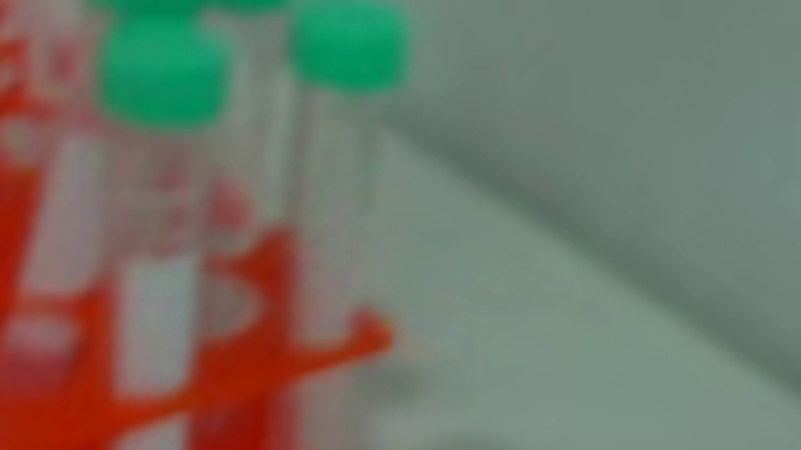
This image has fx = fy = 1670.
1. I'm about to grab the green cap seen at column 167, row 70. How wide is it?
2.0 cm.
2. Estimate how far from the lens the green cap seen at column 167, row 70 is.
27.1 cm.
